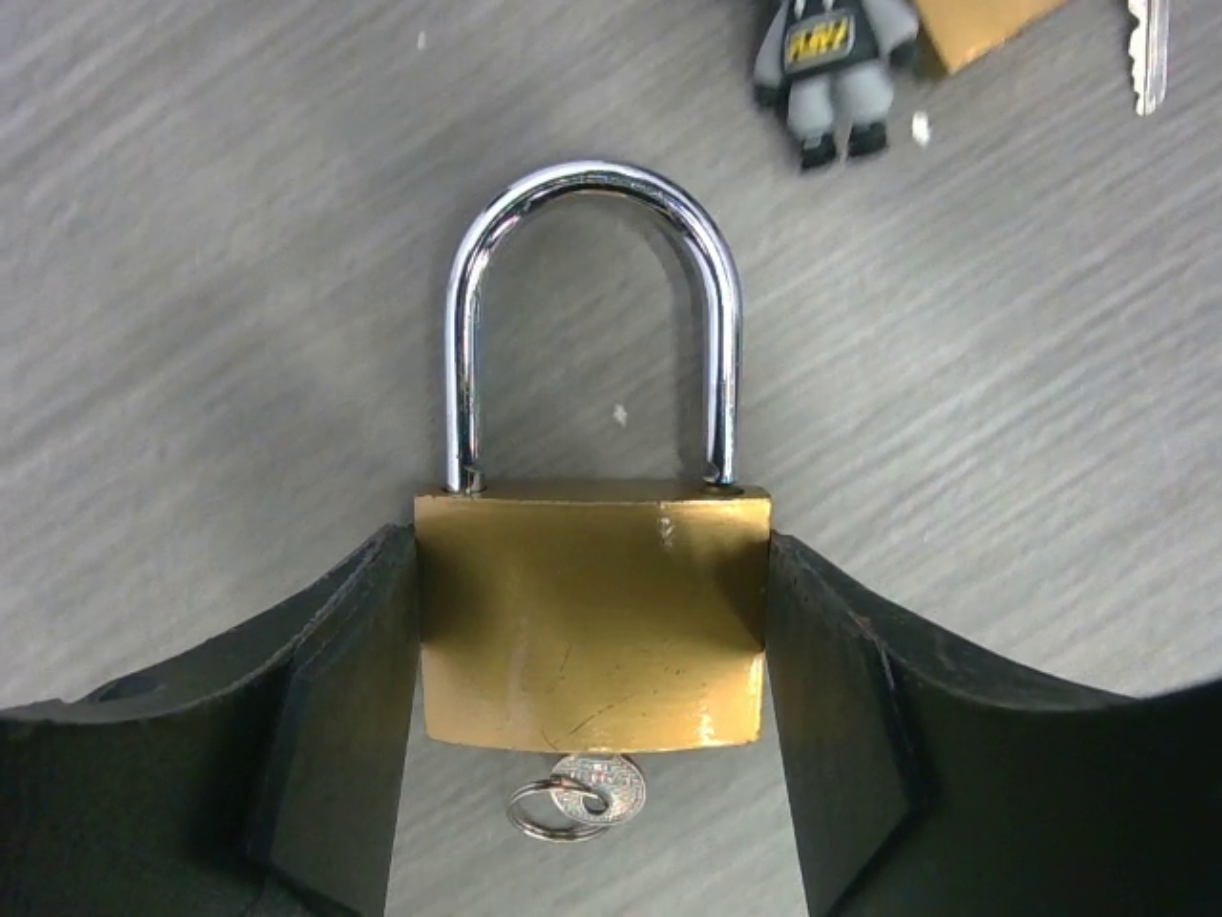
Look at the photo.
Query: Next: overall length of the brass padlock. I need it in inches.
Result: 4.3
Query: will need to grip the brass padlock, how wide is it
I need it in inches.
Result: 2.2
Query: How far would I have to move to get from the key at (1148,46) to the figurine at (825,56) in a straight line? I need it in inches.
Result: 2.8
